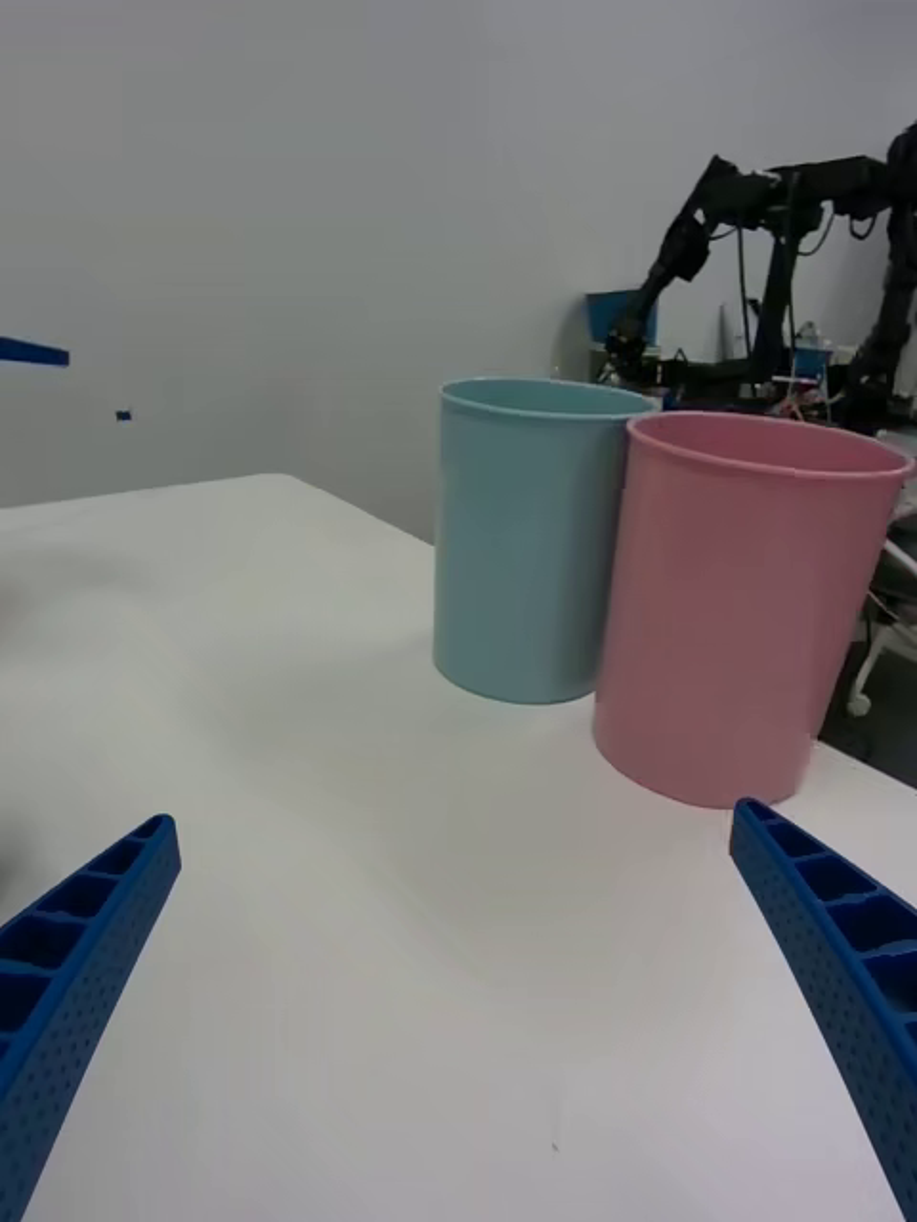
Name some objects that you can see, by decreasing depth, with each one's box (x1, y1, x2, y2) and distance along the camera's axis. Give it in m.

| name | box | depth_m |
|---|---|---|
| light blue plastic bin | [434, 378, 653, 703] | 0.499 |
| pink plastic bin | [594, 412, 911, 808] | 0.404 |

